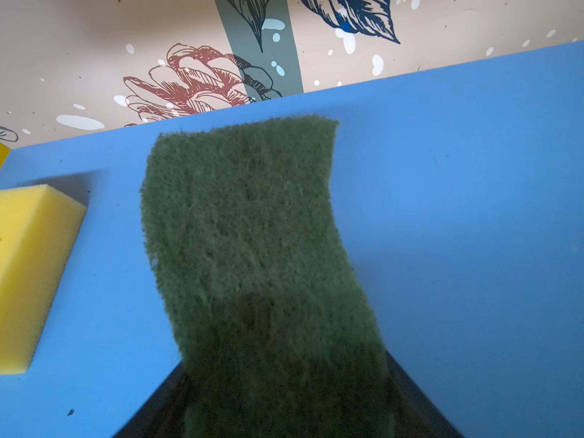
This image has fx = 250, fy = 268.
Can you tell how far pixel (360, 242) is from the camera?
Answer: Depth: 133 millimeters.
What's the depth to pixel (16, 31)?
Answer: 290 millimeters from the camera.
Distance between pixel (551, 286) and pixel (141, 56) please
Answer: Close to 451 millimeters.
From the camera, how far is pixel (141, 56)?
Answer: About 327 millimeters from the camera.
I want the depth gap: how far behind pixel (551, 286) is pixel (122, 219)?
Answer: Around 59 millimeters, I think.
Work out how far pixel (189, 221) is from the camera's viewpoint.
Answer: I'd estimate 80 millimeters.
What's the straight distance from pixel (16, 31) over to pixel (189, 221)?
Answer: The distance is about 423 millimeters.
